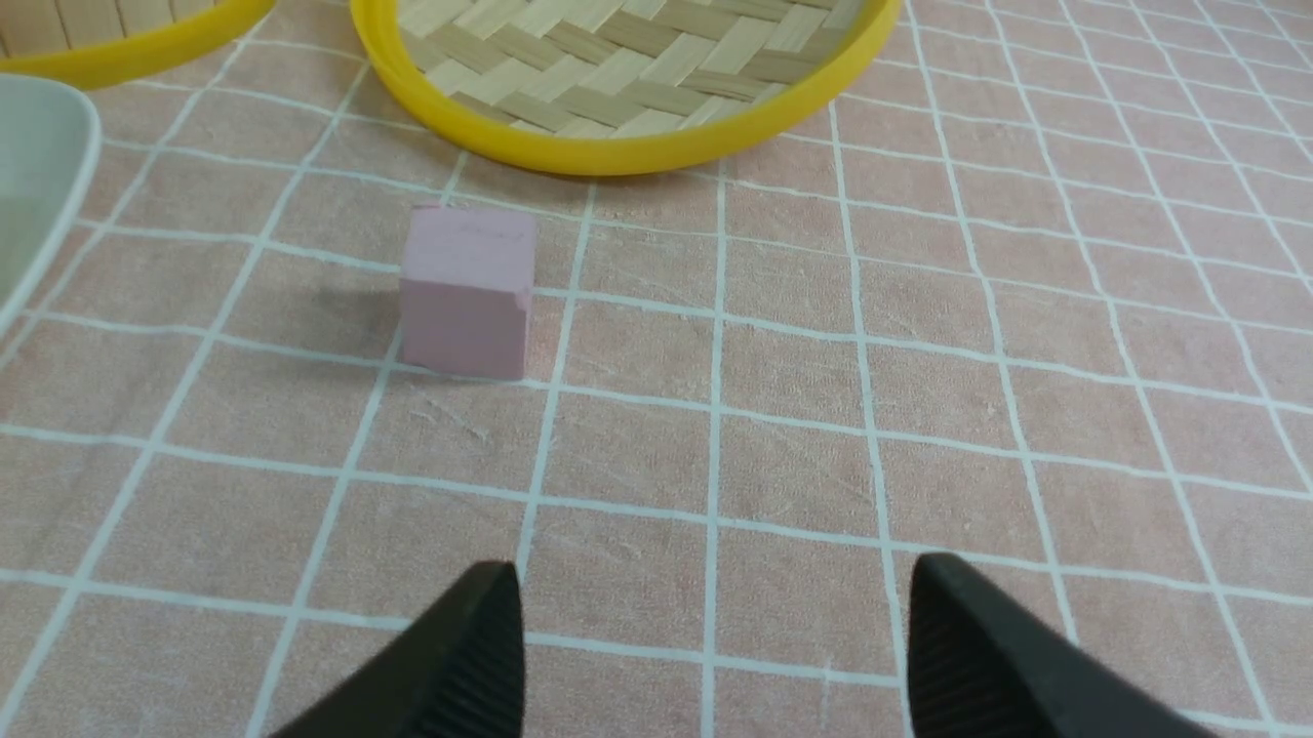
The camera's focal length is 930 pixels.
The small pink cube — how wide is it in reality in cm? Round it.
=> 3 cm
If I'm looking through this camera, how far away is the small pink cube in cm? Round it.
=> 25 cm
